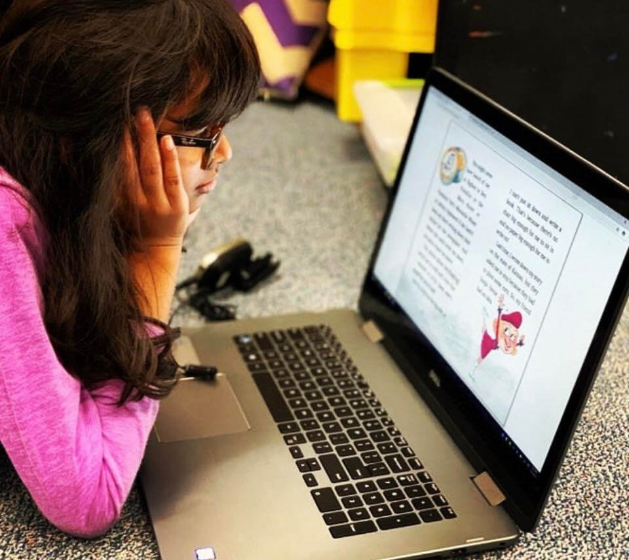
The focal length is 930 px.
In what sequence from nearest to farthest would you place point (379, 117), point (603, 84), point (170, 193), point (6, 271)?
point (6, 271) → point (170, 193) → point (603, 84) → point (379, 117)

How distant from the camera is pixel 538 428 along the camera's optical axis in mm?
711

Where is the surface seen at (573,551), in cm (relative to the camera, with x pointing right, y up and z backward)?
(20, -21, -71)

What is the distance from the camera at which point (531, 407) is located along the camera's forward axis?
0.73m

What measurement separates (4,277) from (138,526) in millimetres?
224

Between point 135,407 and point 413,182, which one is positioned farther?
point 413,182

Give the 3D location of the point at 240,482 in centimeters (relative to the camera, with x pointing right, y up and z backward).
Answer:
(-6, -16, -75)

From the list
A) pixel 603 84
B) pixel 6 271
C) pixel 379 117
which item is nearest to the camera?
pixel 6 271

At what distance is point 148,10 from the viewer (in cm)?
65

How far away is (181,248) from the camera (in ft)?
2.62

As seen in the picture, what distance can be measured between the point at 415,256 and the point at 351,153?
19.1 inches

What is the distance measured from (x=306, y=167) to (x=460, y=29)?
0.35 meters

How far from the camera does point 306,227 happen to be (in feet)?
3.96

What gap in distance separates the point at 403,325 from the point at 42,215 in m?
0.40

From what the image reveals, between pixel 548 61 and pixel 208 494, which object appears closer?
pixel 208 494

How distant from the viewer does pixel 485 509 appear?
74cm

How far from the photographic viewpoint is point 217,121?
0.71m

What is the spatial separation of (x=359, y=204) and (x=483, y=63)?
271 mm

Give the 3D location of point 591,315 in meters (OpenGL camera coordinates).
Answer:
(0.20, -0.03, -0.67)

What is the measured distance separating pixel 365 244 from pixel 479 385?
41cm

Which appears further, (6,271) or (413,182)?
(413,182)

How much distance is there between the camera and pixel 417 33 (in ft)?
3.52

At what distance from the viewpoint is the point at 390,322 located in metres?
0.96
